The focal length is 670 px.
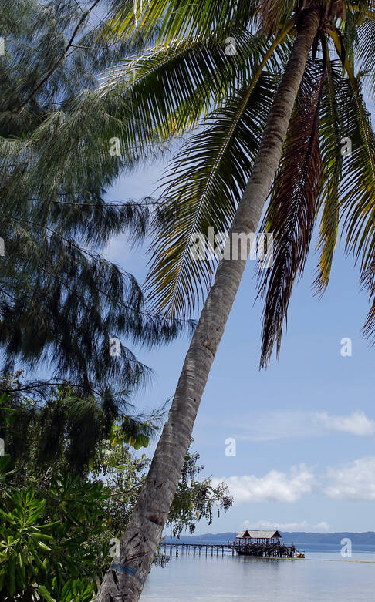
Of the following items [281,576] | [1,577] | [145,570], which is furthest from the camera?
[281,576]

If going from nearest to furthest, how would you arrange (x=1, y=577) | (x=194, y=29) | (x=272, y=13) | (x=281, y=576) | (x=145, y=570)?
(x=1, y=577) < (x=145, y=570) < (x=272, y=13) < (x=194, y=29) < (x=281, y=576)

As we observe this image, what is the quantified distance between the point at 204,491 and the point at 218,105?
14211 mm

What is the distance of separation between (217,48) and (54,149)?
10.2 ft

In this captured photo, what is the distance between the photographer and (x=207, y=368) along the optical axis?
4.66 m

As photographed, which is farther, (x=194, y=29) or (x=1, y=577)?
(x=194, y=29)

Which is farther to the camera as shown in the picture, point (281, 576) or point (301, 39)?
point (281, 576)

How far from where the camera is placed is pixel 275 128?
19.0 ft

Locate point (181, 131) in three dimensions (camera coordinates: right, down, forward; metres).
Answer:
(-0.07, -2.09, 8.18)

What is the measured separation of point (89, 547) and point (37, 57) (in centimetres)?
444

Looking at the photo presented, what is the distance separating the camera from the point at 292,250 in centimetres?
721

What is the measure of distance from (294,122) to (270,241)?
1.40 metres

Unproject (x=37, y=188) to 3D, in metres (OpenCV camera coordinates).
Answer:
(-1.19, -0.90, 5.39)

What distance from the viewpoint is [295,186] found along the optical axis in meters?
7.13

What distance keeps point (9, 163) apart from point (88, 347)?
7.42 feet

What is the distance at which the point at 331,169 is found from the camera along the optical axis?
797cm

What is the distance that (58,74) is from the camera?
22.0 feet

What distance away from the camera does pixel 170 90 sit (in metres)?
7.55

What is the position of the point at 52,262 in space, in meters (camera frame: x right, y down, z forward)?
(-1.29, -0.38, 6.50)

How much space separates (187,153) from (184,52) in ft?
3.70

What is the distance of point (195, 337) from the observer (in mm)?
4788

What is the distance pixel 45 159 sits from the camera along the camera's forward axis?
521 cm

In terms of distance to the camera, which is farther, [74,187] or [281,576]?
[281,576]
